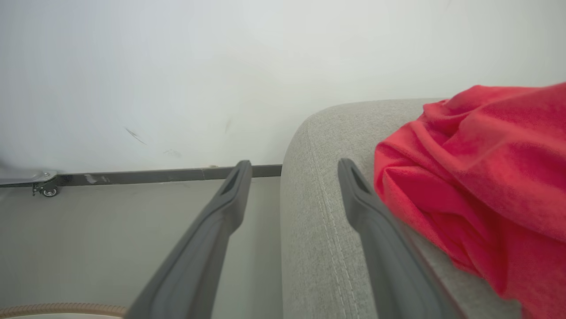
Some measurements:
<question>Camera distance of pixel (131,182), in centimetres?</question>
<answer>Its depth is about 74.6 cm.</answer>
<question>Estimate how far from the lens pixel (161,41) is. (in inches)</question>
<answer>19.4 in or so.</answer>
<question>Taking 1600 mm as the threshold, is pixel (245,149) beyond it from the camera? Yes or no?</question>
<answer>No</answer>
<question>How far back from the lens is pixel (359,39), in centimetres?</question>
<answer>50.2 cm.</answer>
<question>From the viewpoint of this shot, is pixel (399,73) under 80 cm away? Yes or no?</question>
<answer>Yes</answer>
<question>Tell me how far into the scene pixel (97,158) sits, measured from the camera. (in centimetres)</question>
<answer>68.9 cm or so.</answer>
